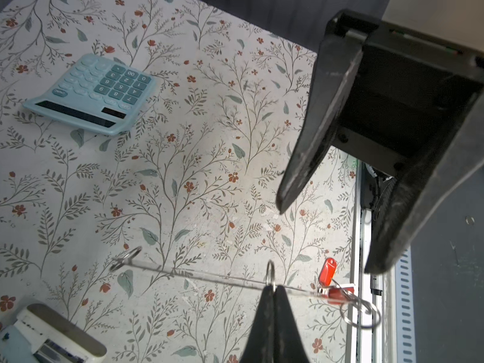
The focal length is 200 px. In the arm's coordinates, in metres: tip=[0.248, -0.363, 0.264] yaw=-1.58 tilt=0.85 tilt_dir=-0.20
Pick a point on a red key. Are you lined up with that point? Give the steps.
Red key: at (330, 266)
Going straight down, the gripper lands at: (235, 275)
Error right in the image ≈ 0.167 m
Error up in the image ≈ 0.012 m
Image right, in the arm's axes = (cos(yaw), sin(yaw)) = (cos(-1.58), sin(-1.58)) = (-0.009, -1.000)
Image up, in the arm's axes = (-sin(yaw), cos(yaw)) = (1.000, -0.009)
Move = error right * image right + error up * image up = 0.167 * (-0.009, -1.000) + 0.012 * (1.000, -0.009) = (0.010, -0.167) m
New position = tip + move = (0.248, -0.363) + (0.010, -0.167) = (0.258, -0.530) m
Length of the move = sqrt(0.010^2 + (-0.167)^2) = 0.167 m
Lined up (within 0.02 m)? 0.167 >= 0.02, so no
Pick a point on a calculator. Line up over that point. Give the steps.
Calculator: at (96, 99)
Going straight down, the gripper lands at: (235, 275)
Error right in the image ≈ -0.237 m
Error up in the image ≈ 0.246 m
Image right, in the arm's axes = (cos(yaw), sin(yaw)) = (cos(-1.58), sin(-1.58)) = (-0.009, -1.000)
Image up, in the arm's axes = (-sin(yaw), cos(yaw)) = (1.000, -0.009)
Move = error right * image right + error up * image up = -0.237 * (-0.009, -1.000) + 0.246 * (1.000, -0.009) = (0.248, 0.235) m
New position = tip + move = (0.248, -0.363) + (0.248, 0.235) = (0.496, -0.128) m
Length of the move = sqrt(0.248^2 + 0.235^2) = 0.342 m
Lined up already (within 0.02 m)? 0.342 >= 0.02, so no
